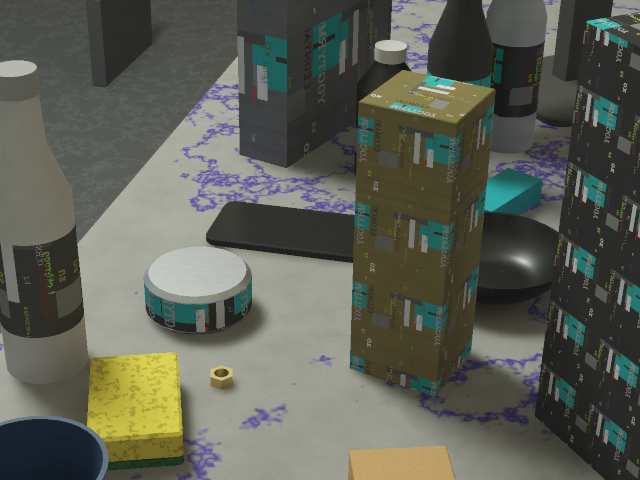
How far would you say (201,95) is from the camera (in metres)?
3.31

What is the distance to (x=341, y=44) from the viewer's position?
120.6cm

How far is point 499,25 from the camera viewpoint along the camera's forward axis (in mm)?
1157

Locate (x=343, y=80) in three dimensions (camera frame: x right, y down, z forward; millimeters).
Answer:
(24, -166, 1230)

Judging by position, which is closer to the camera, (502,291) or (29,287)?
(29,287)

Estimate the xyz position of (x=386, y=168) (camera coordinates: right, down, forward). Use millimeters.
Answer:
(44, -48, 787)

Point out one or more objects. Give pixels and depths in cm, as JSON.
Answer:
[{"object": "sponge", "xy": [137, 409], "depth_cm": 79.0}, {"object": "bottle", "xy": [36, 242], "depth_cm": 80.2}]

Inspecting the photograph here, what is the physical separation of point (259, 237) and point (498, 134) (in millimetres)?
310

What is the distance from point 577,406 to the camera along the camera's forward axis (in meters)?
0.78

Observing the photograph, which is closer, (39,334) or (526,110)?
(39,334)

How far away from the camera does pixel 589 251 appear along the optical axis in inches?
28.99

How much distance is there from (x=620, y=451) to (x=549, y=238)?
28.3 centimetres

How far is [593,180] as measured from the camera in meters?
0.72

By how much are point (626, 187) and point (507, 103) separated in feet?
1.67

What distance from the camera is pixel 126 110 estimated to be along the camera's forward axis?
320.4 centimetres

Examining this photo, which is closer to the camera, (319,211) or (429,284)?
(429,284)

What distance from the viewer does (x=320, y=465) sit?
78.4 centimetres

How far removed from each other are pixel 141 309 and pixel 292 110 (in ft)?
0.98
